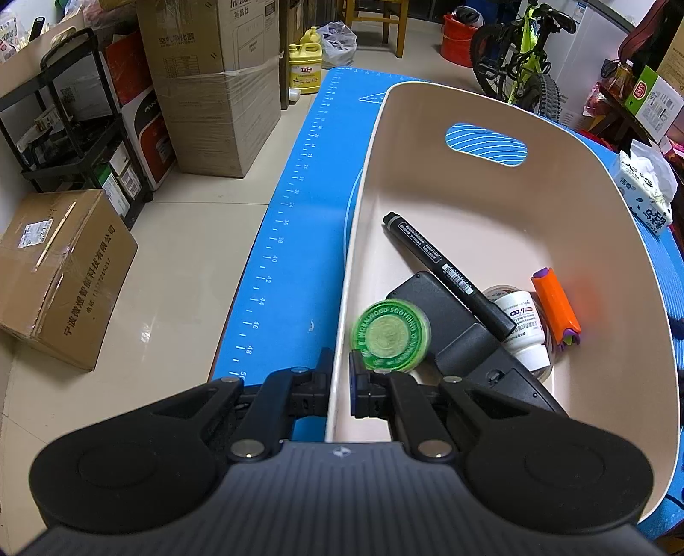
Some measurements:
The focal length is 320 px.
distance from the spot at (102, 231) to the spot at (304, 41)? Give it in m. Answer in JSON. -> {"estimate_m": 1.235}
Is the distance from the camera to the spot at (304, 41) smaller than the distance from the camera to the spot at (283, 264)? Answer in JSON. -> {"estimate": false}
Now determine: the spot at (401, 348) or the spot at (223, 205), which is farther from the camera? Answer in JSON. -> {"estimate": "spot at (223, 205)"}
Now determine: the spot at (281, 311) or the spot at (102, 231), which is farther from the camera? Answer in JSON. -> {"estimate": "spot at (102, 231)"}
Tell me the distance from the viewpoint to the spot at (427, 13). Give it in m. Answer in JSON. -> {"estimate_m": 2.155}
